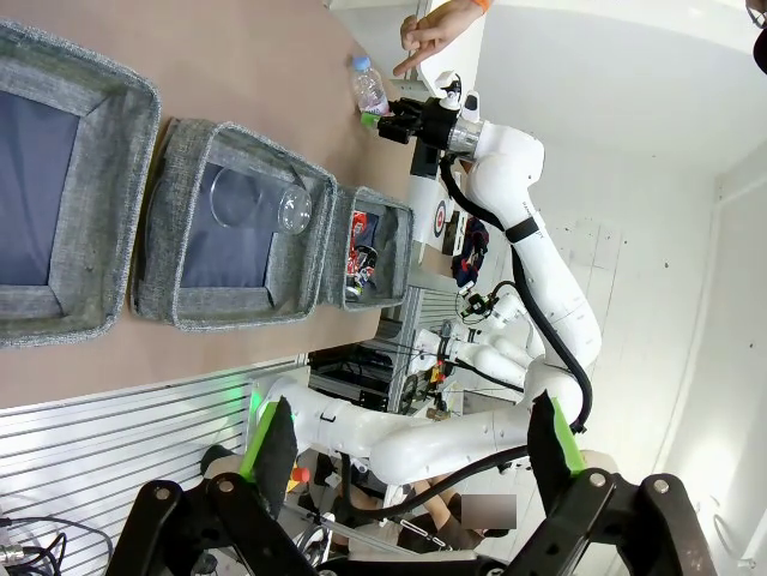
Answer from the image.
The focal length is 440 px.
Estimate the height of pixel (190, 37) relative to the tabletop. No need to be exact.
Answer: 0 cm
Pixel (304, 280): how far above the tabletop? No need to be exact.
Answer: 6 cm
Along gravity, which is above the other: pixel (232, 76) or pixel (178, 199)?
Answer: Pixel (178, 199)
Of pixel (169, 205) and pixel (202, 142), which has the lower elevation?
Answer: Pixel (169, 205)
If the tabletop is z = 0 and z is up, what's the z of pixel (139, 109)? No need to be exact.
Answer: 6 cm
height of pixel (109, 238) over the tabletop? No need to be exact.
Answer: 5 cm
